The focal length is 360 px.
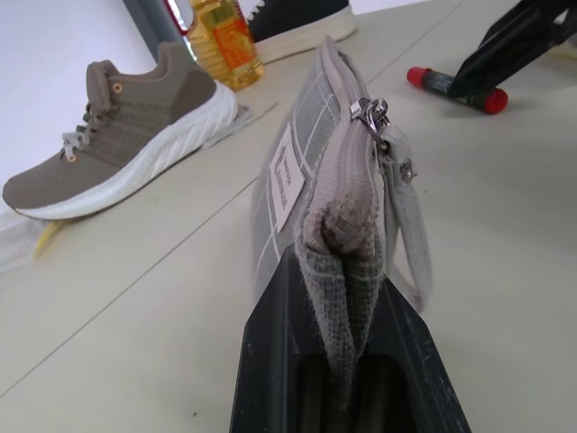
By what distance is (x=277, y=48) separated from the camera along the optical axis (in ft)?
1.983

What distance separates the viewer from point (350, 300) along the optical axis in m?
0.062

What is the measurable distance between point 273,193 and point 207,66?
45.9cm

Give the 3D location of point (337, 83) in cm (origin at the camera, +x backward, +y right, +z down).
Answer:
(-11.8, 1.6, -4.5)

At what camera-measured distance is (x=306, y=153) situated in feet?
0.437

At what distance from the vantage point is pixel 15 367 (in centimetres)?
22.6

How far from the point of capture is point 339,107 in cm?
11.2

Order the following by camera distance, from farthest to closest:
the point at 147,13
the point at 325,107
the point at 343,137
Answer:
the point at 147,13 > the point at 325,107 > the point at 343,137

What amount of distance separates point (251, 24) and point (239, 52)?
0.111 meters

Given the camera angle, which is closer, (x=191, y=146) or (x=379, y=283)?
(x=379, y=283)

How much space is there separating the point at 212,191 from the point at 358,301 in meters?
0.279

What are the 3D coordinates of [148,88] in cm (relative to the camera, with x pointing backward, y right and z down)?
(-36.7, -14.7, -13.5)

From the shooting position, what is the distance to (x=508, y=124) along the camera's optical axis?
0.794 ft

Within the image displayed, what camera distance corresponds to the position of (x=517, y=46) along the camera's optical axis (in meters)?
0.224

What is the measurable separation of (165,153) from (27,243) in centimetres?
17.2

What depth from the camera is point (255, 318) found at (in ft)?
0.224

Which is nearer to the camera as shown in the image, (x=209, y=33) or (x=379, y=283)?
(x=379, y=283)

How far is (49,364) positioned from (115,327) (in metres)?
0.045

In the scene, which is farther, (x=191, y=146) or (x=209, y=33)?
(x=209, y=33)

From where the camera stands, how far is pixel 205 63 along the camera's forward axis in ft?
1.768

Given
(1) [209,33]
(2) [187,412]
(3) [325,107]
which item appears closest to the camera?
(3) [325,107]

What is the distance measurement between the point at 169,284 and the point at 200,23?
424mm

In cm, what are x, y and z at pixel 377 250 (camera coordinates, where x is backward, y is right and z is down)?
(-6.3, 1.5, 0.6)
